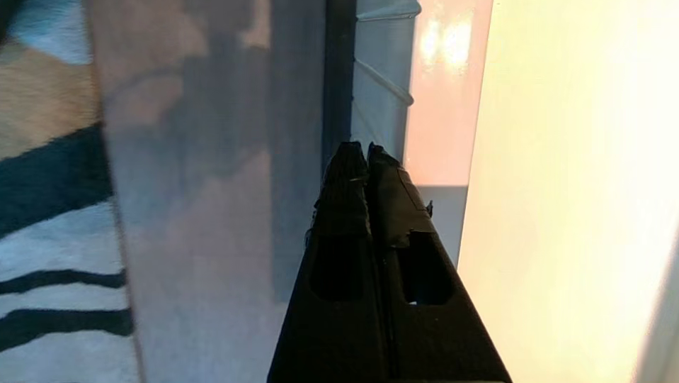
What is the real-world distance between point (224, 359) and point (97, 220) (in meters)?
0.256

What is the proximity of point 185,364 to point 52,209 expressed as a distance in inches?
10.79

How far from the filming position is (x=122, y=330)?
0.600 m

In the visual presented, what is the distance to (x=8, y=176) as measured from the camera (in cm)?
51.9

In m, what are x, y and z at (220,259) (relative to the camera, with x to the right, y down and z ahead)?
(-0.153, 0.088, 0.582)

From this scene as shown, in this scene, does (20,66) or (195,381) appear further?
(195,381)

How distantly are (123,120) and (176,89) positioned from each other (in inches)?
2.87

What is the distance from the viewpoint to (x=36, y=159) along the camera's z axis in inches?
20.28

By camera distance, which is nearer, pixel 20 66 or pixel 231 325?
pixel 20 66

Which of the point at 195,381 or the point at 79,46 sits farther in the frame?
the point at 195,381

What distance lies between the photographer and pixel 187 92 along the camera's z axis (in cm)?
50.9

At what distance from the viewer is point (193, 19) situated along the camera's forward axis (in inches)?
19.01

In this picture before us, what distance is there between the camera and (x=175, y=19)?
0.482 m

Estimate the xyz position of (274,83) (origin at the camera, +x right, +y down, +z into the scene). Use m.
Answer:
(-0.074, -0.122, 0.512)

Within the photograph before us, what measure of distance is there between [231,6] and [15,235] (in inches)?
15.10

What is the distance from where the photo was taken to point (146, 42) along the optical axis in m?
0.487

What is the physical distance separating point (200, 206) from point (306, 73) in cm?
20.7

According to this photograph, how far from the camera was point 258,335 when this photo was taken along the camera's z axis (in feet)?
2.049

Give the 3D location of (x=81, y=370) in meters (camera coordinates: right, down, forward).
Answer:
(-0.356, 0.246, 0.615)

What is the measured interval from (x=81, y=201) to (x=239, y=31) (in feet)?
0.914

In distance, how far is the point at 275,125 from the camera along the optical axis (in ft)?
1.734
